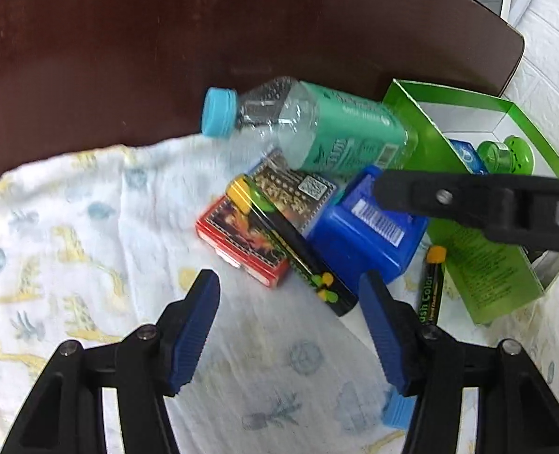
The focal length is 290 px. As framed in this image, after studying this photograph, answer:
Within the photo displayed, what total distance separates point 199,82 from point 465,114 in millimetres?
304

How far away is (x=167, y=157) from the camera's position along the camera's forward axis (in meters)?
0.186

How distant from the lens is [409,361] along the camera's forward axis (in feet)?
0.224

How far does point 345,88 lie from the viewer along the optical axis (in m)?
0.203

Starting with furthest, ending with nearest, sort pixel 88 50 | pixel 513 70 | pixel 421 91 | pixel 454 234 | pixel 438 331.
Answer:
pixel 513 70 → pixel 421 91 → pixel 454 234 → pixel 88 50 → pixel 438 331

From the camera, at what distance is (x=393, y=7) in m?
0.148

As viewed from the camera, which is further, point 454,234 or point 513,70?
point 513,70

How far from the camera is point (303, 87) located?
16.2 centimetres

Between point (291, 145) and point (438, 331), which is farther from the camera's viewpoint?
point (291, 145)

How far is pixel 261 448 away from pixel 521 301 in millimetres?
178

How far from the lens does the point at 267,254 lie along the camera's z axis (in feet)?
0.520

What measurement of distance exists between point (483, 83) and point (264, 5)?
295 mm

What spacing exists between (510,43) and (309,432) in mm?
423

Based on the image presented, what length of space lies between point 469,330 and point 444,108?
0.739ft

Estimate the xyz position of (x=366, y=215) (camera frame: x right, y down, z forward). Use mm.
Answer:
(43, -6, 140)

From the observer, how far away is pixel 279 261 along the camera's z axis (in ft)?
0.515

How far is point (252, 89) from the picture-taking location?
0.177 meters

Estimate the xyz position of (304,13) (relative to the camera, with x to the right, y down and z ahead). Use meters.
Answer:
(0.014, -0.129, 0.139)

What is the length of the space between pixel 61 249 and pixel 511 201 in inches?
8.72

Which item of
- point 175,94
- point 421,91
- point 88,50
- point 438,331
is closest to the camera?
point 438,331

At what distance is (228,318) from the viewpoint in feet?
0.501

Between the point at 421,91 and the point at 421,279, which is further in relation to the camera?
the point at 421,91

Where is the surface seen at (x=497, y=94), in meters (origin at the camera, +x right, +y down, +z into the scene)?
(0.306, -0.180, 0.287)
